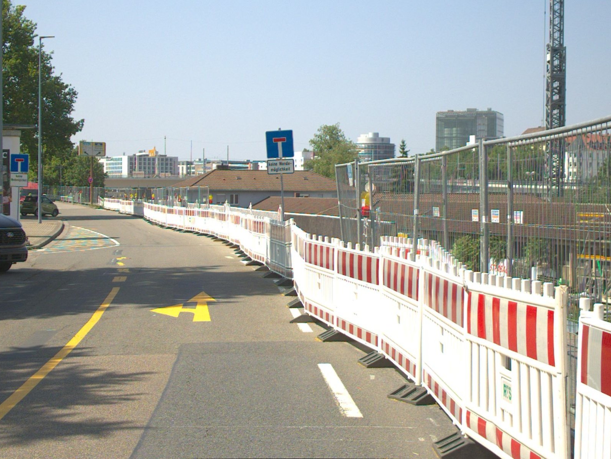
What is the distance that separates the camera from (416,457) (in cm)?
801

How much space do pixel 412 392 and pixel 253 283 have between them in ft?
44.8

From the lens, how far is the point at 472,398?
26.1 ft

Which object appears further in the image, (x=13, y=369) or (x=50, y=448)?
(x=13, y=369)

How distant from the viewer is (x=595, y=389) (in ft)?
18.2

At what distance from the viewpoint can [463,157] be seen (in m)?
11.0

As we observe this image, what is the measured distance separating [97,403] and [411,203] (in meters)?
5.34

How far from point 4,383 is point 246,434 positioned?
3.47m

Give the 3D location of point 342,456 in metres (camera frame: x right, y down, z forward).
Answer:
(0.23, 1.37, 7.95)

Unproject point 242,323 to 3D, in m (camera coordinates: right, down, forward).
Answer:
(-0.81, 1.19, 16.78)

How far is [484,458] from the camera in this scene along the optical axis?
7.70 meters

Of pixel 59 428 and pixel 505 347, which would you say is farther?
pixel 59 428

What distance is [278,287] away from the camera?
74.5 feet

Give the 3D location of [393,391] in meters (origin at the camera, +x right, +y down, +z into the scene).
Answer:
(0.73, 1.33, 10.83)

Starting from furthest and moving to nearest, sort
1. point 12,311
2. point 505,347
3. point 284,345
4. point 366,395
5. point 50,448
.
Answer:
point 12,311 > point 284,345 > point 366,395 > point 50,448 > point 505,347

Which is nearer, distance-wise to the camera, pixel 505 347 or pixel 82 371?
pixel 505 347

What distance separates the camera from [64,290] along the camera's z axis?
75.0 feet

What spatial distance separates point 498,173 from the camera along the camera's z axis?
9.82 meters

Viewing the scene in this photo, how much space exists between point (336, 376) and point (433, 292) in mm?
1964

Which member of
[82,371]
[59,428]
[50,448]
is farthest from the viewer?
[82,371]

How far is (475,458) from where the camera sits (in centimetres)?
769

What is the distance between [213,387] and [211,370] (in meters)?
1.06

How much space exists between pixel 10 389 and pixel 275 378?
2.28 meters
